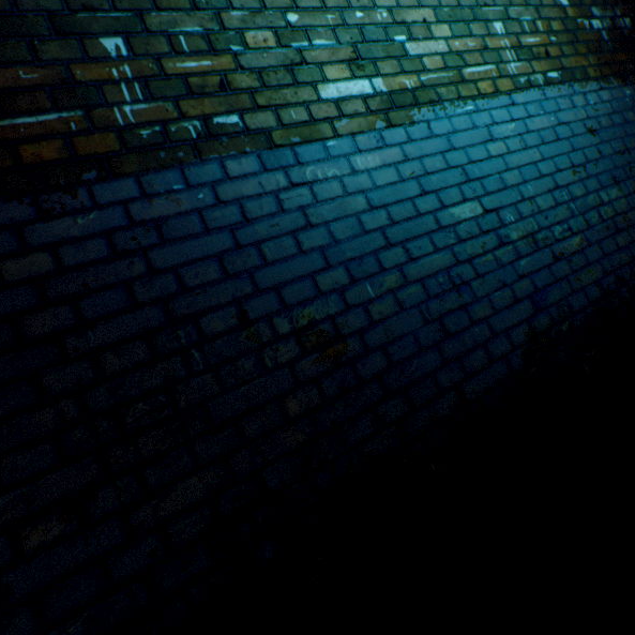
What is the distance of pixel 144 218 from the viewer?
1201mm

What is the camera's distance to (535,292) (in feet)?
5.62

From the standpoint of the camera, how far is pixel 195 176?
1296 mm

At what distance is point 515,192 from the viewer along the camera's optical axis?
1.85 metres

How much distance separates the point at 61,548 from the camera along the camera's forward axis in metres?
0.93

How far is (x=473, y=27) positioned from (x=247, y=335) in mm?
2278

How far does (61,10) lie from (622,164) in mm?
3089

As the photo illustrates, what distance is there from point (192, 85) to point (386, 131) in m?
0.88

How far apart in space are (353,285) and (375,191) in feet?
1.56

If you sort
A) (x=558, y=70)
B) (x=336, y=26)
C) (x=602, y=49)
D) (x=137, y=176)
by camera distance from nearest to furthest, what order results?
1. (x=137, y=176)
2. (x=336, y=26)
3. (x=558, y=70)
4. (x=602, y=49)

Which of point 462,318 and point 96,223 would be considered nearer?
point 96,223

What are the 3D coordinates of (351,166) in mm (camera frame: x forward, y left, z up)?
(1539, -155, 678)

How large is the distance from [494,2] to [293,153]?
186cm

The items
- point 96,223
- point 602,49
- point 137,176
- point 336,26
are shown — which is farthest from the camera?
point 602,49

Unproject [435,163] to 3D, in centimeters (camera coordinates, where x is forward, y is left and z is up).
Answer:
(171, -59, 77)

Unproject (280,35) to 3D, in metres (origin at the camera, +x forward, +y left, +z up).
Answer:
(1.55, 0.17, 1.27)

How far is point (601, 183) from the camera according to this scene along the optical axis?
2.11 m

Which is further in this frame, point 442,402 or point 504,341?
point 504,341

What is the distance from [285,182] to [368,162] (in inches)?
17.1

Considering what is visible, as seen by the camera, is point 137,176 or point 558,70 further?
point 558,70

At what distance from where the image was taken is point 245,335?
122 cm

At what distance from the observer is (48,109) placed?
3.85 ft

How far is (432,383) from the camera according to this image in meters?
1.40
